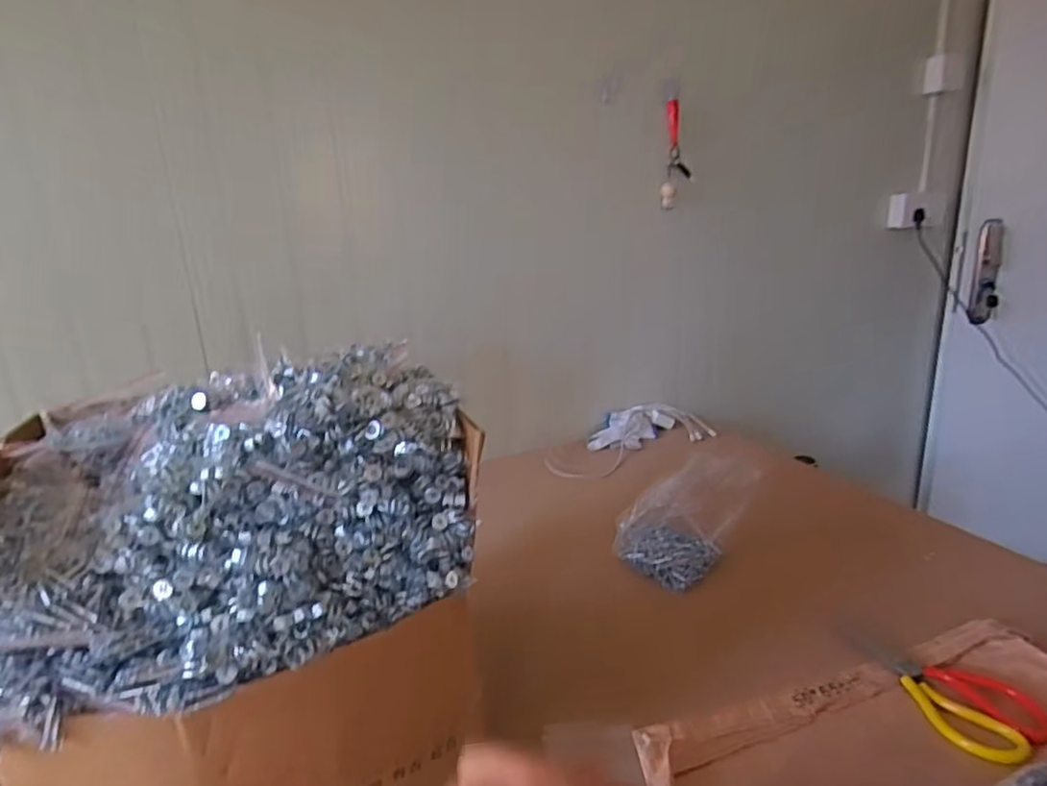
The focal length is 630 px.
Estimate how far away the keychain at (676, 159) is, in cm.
134.6
